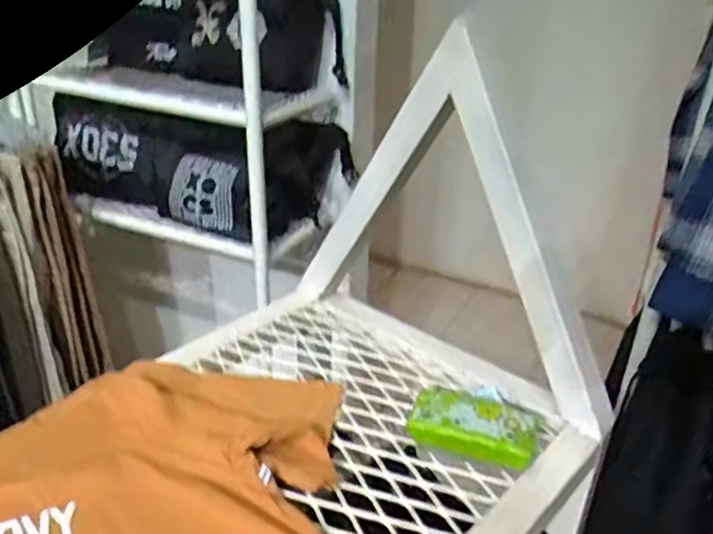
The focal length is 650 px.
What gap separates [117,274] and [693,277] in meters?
1.74

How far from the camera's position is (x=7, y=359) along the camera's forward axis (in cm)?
129.9

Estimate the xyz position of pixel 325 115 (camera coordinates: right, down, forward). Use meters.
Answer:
(-0.072, -0.347, 1.484)

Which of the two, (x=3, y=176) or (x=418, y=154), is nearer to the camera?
(x=418, y=154)

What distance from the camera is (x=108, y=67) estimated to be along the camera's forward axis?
1.44 meters

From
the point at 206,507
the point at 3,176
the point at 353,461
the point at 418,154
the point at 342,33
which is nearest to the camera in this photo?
the point at 206,507

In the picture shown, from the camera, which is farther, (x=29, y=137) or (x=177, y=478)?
(x=29, y=137)

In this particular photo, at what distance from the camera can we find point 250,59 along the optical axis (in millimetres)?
1111

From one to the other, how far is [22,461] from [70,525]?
0.261 feet

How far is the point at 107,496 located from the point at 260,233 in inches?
31.84

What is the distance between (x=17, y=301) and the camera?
1294mm

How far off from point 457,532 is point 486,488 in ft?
0.18

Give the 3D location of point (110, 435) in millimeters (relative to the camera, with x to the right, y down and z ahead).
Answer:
(-214, 147, 560)

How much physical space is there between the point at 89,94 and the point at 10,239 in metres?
0.36

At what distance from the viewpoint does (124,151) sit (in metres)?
1.44

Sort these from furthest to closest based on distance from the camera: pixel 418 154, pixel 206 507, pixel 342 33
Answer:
pixel 342 33, pixel 418 154, pixel 206 507

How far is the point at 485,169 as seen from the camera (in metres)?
0.57

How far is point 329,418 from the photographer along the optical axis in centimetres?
59.9

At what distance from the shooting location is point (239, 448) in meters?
0.54

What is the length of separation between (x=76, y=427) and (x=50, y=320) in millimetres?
912

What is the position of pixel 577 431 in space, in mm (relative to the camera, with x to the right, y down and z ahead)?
(205, 152, 600)

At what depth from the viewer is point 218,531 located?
485 mm

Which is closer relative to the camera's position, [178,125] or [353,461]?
[353,461]
